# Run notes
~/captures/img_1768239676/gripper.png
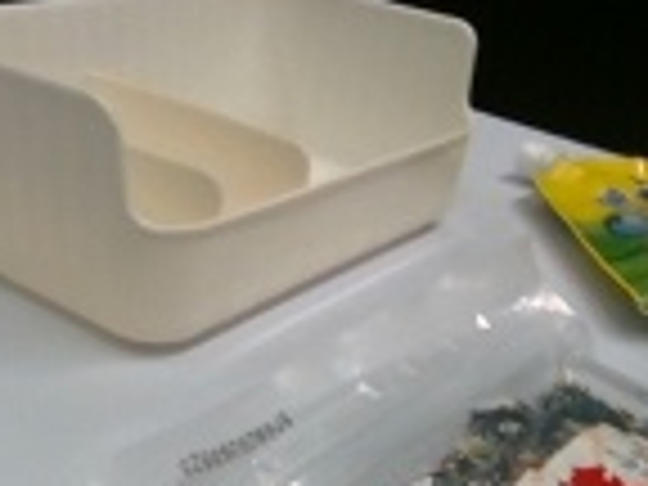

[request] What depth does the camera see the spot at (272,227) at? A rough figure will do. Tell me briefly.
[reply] Estimated at 357 mm.
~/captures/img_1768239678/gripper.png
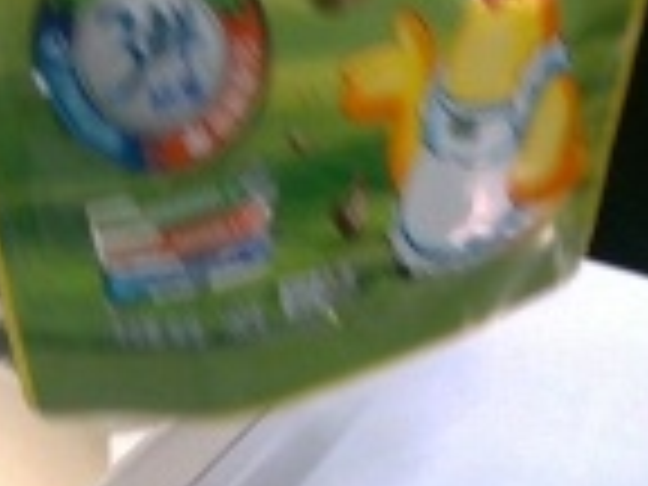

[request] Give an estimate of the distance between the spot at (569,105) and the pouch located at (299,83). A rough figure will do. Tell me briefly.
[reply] Looks like 71 mm.
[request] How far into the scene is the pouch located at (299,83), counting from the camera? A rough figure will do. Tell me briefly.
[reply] Close to 200 mm.
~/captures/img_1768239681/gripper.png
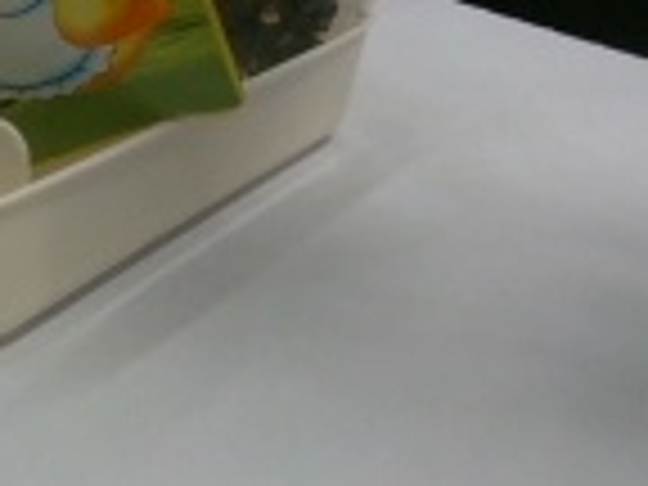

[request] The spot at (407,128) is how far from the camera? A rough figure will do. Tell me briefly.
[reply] Roughly 427 mm.
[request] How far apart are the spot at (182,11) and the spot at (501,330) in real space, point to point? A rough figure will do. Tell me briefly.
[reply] Approximately 135 mm.
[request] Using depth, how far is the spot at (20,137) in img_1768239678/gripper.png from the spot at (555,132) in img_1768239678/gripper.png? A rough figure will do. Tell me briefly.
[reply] About 122 mm.
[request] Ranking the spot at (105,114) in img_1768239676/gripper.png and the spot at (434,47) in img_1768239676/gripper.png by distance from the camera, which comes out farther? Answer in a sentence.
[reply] That's the spot at (434,47) in img_1768239676/gripper.png.
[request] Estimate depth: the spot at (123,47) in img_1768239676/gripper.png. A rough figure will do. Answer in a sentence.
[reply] It's roughly 456 mm from the lens.
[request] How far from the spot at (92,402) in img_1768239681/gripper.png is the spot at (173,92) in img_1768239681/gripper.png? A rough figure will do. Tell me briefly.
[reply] Roughly 94 mm in a straight line.
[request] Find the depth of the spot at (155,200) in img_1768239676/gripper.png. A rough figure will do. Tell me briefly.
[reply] Estimated at 349 mm.
